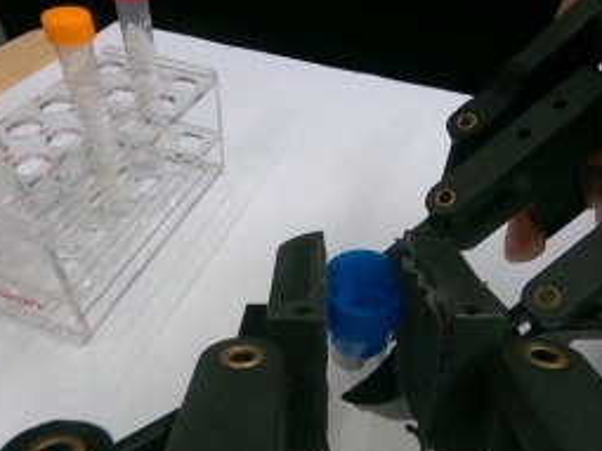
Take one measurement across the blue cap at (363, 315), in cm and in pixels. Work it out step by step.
Real size ≈ 2.2 cm
Edges: (363, 251), (363, 364)
Size in the image = 364 - 251 = 113 px
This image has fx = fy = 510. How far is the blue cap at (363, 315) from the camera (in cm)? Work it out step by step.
Depth = focal length * real size / size in the image = 510 * 2.2 / 113 = 9.9 cm
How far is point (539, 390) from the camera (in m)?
0.06
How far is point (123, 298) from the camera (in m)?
0.27
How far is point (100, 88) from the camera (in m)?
0.26
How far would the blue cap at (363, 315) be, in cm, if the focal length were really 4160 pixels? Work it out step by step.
Depth = focal length * real size / size in the image = 4160 * 2.2 / 113 = 81.0 cm
